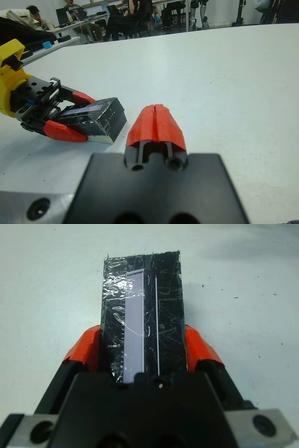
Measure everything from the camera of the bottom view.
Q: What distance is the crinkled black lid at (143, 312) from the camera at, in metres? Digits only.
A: 0.110
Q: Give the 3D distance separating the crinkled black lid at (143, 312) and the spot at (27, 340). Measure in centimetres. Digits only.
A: 12.5
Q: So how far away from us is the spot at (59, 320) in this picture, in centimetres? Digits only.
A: 14.7
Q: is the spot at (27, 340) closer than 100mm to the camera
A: no
